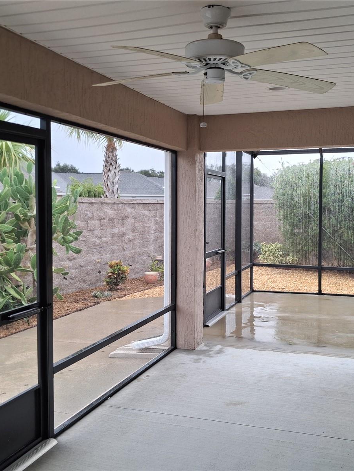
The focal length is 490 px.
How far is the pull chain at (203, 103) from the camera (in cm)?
237.5
